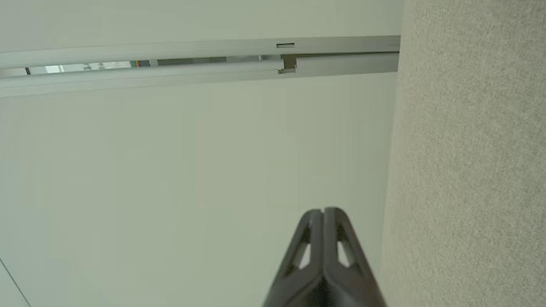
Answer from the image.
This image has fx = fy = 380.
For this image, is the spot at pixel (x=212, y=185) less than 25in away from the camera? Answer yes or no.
no
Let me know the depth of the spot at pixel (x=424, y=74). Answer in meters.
0.320m
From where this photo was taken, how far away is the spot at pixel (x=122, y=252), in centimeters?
95.6cm
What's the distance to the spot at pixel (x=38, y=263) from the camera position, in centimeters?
97.1cm
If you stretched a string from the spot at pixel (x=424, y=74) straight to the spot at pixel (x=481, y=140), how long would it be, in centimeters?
11.1cm
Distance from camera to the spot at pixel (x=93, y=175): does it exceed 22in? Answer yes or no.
yes
